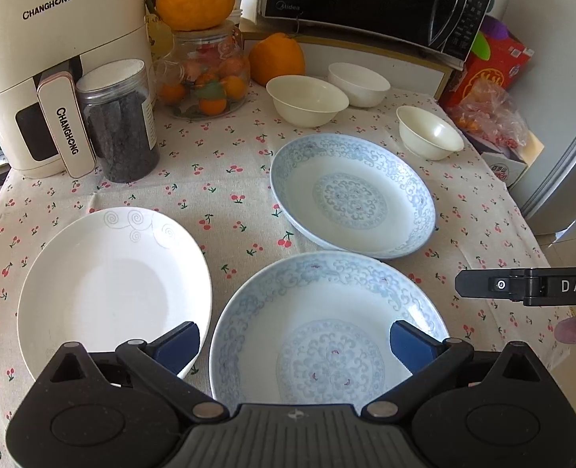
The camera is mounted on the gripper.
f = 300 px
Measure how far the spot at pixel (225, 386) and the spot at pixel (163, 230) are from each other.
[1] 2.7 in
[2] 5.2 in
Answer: 2
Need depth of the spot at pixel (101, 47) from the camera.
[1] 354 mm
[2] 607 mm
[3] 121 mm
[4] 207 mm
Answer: 4
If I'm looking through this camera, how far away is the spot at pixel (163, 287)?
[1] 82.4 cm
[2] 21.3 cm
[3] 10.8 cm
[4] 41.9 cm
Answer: 2
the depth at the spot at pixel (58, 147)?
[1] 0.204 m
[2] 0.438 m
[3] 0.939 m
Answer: 1
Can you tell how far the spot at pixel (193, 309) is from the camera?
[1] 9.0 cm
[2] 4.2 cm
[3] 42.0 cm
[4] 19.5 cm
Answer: 4
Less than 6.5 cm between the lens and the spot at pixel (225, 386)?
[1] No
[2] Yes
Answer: 1
